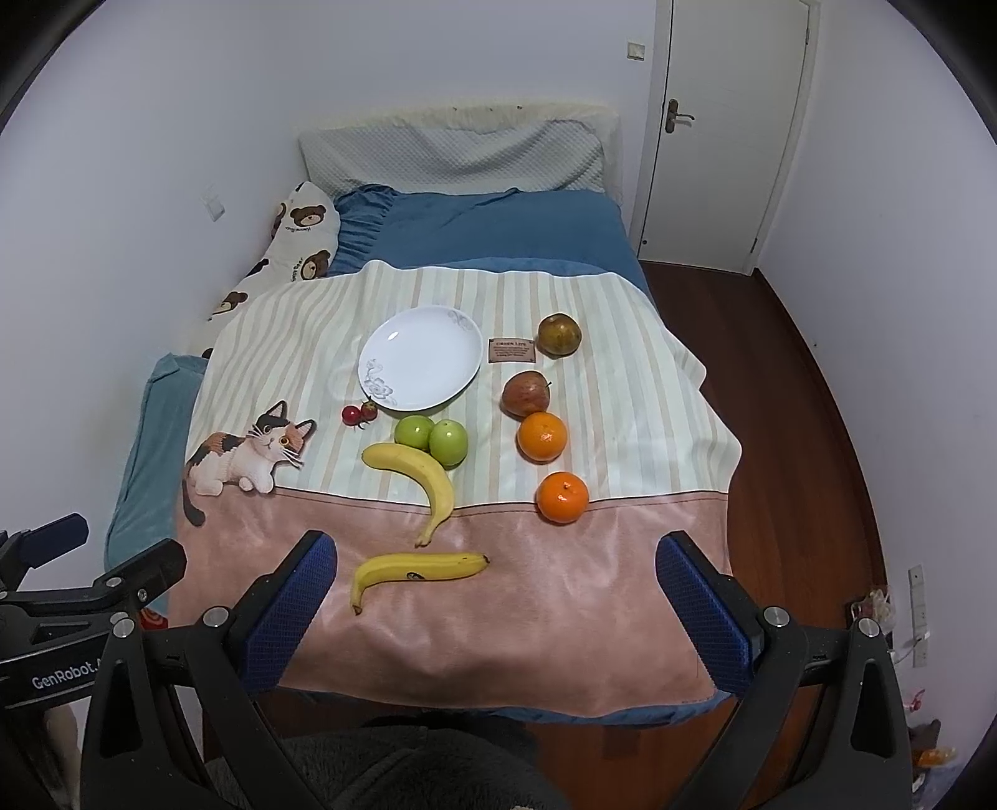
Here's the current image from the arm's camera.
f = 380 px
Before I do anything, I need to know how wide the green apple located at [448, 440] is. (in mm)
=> 49 mm.
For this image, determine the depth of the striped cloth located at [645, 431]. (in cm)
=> 46.6 cm.
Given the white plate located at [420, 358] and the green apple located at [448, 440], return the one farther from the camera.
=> The white plate.
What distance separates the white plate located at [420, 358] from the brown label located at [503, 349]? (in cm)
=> 13.0 cm.
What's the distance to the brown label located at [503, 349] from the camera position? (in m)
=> 0.571 m.
